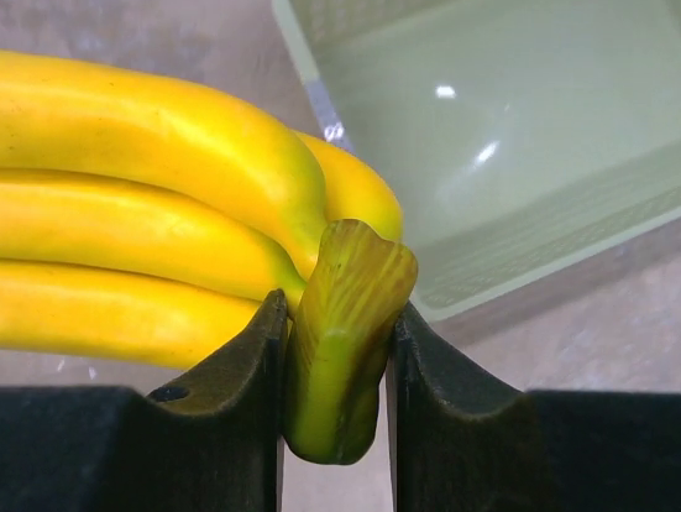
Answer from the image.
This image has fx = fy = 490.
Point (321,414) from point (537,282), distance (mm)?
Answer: roughly 266 mm
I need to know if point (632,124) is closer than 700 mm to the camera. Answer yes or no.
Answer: yes
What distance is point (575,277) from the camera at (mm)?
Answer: roughly 334 mm
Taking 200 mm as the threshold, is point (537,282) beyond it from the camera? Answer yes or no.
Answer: yes
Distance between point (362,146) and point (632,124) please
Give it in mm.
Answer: roughly 195 mm
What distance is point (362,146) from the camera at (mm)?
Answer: roughly 339 mm
